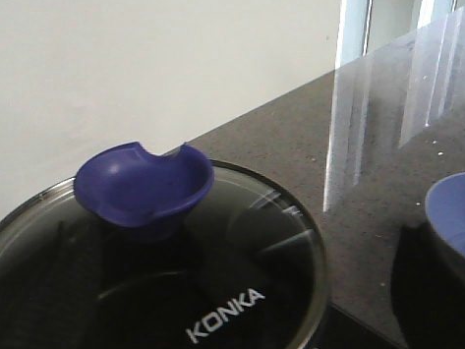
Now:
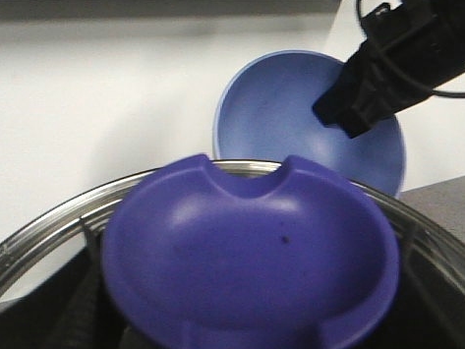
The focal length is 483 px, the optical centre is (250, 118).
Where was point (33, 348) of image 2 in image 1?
on the gripper
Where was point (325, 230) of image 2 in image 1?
moved
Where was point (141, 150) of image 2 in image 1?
out of view
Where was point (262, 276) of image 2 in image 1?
moved
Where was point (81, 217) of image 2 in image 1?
moved
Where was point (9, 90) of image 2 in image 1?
out of view
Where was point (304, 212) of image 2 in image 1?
moved
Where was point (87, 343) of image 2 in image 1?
on the gripper
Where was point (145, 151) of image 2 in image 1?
out of view
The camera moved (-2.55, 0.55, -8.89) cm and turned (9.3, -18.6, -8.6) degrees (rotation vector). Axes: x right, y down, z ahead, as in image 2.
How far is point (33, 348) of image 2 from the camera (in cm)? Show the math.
Match in image 1: it moves with the camera, so can't triangulate
Estimated depth ≈ 5.7 cm
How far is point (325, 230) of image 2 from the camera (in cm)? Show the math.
Match in image 1: it moved, so can't triangulate
Estimated depth ≈ 9.8 cm
